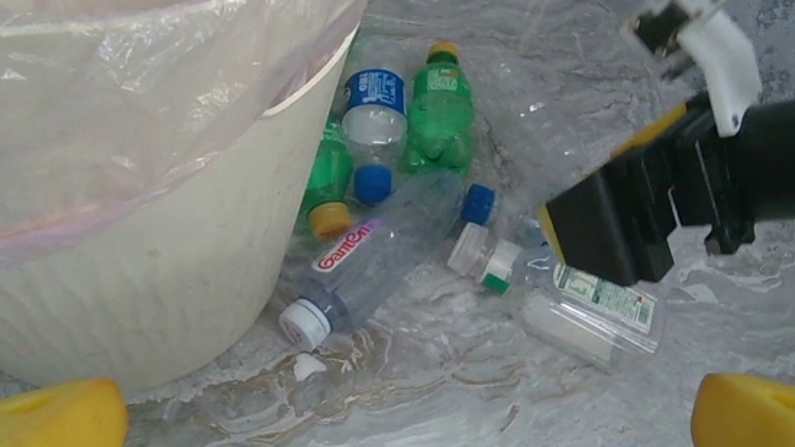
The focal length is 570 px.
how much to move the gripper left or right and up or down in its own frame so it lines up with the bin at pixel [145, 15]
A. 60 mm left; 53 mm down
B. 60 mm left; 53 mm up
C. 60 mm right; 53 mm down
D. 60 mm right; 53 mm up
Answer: B
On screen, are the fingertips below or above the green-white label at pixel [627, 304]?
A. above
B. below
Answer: B
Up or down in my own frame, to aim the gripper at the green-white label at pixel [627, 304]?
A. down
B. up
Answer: A
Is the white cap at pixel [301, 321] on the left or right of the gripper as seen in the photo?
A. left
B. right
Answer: A
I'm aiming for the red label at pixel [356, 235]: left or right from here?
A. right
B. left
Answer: B
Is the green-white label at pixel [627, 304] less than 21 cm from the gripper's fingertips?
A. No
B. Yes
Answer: A
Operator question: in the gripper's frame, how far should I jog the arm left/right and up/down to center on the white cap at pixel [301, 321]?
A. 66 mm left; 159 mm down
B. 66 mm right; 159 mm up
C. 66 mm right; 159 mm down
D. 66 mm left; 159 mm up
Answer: A
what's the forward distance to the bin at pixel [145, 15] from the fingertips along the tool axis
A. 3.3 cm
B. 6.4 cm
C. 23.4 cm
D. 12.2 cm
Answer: B
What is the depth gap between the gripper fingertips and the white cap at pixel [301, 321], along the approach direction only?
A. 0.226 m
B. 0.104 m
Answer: A
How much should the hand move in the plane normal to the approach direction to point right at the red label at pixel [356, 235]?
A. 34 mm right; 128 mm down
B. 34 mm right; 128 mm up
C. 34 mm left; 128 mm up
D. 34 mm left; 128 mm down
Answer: D
